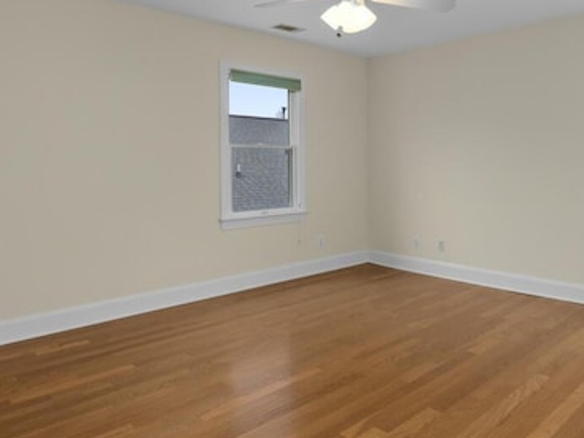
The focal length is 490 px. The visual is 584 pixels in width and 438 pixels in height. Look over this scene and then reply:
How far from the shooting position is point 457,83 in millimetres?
4880

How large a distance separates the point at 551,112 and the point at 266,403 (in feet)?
11.4

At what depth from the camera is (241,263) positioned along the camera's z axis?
495 centimetres

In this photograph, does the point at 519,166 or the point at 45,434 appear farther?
the point at 519,166

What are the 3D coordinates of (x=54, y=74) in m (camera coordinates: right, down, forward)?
(-1.71, -1.07, 3.83)

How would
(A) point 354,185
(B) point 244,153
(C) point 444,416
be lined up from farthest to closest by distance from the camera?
(A) point 354,185, (B) point 244,153, (C) point 444,416

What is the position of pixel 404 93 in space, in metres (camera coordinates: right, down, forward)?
(1.31, -1.44, 5.44)

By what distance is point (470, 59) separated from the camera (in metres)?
4.73

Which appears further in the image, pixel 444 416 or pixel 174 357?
pixel 174 357

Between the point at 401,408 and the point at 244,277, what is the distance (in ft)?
8.98

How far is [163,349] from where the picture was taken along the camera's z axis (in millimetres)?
3457

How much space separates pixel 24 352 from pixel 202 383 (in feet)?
4.60

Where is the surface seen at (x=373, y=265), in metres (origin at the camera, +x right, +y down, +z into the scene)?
(1.00, 0.55, 5.87)

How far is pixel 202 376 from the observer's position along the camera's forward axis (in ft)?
9.75

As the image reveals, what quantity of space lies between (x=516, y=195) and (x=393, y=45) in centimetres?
209

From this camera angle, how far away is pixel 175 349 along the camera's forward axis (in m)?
3.44

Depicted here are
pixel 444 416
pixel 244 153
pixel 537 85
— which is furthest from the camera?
pixel 244 153

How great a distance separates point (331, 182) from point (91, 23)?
9.22 ft

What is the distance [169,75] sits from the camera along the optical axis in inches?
172

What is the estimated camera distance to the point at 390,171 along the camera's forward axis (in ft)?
18.7

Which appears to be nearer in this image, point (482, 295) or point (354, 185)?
point (482, 295)

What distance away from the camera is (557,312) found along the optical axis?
3784mm

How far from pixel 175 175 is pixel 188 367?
190 cm
